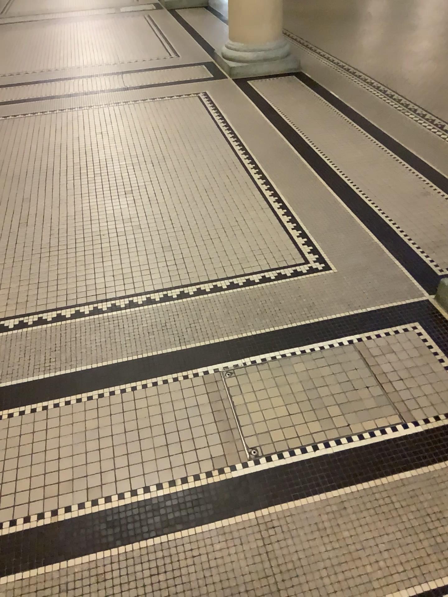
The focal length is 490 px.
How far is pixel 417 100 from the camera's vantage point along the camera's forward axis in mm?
4215

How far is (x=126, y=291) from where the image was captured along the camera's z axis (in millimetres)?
2330

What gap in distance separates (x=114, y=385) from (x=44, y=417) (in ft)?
0.88

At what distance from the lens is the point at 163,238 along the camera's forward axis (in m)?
2.68

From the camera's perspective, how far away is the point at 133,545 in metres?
1.38

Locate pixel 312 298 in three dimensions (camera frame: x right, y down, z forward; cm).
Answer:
(40, 3, 222)

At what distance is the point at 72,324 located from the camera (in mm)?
2168

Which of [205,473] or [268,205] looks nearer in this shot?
[205,473]

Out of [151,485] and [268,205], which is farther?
[268,205]

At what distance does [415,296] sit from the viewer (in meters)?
2.18

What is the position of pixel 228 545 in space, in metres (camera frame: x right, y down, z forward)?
(0.02, 0.71, 1.38)

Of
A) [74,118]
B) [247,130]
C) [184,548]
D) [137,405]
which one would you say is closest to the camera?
[184,548]

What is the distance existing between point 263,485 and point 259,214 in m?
1.67

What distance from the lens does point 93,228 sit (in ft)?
9.14

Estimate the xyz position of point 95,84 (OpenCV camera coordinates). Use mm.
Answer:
(-1262, -2064, 4895)

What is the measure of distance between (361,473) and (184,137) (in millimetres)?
2950

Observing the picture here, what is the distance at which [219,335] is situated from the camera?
206cm

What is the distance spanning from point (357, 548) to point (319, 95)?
4.03m

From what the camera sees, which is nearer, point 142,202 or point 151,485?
point 151,485

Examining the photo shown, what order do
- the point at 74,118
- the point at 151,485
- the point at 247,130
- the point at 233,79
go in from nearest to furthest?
the point at 151,485 < the point at 247,130 < the point at 74,118 < the point at 233,79

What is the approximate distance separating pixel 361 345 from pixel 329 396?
302 mm

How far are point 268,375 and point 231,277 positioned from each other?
0.65 m

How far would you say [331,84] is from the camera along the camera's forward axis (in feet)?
15.6
